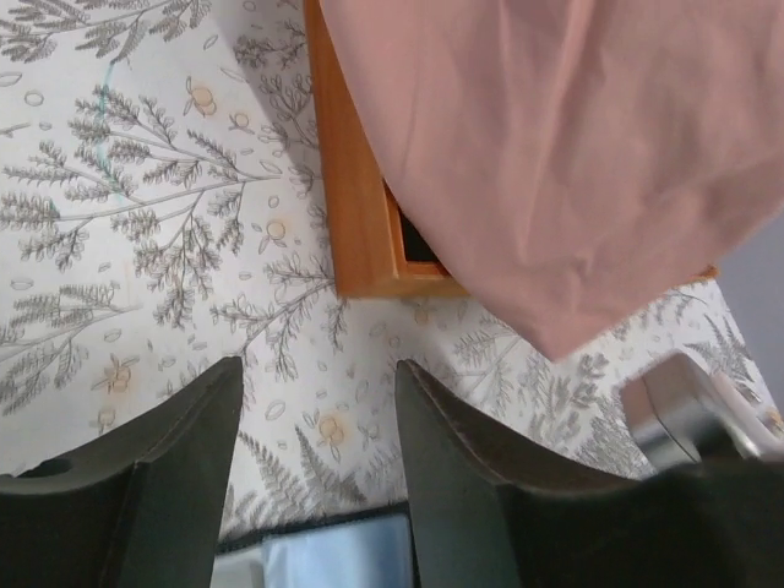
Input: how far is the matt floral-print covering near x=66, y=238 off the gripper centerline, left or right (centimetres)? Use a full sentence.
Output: In the left-right direction, the matt floral-print covering near x=66, y=238 is displaced from the claw by 10 cm to the left.
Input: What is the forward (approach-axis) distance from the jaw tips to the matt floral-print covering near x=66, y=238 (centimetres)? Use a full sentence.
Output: The matt floral-print covering near x=66, y=238 lies ahead of the gripper tips, along the gripper axis, by 7 cm.
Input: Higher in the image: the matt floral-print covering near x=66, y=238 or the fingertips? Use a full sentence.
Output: The matt floral-print covering near x=66, y=238 is higher in the image.
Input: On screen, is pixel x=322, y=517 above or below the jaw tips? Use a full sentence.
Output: Pixel x=322, y=517 appears below the jaw tips in the picture.
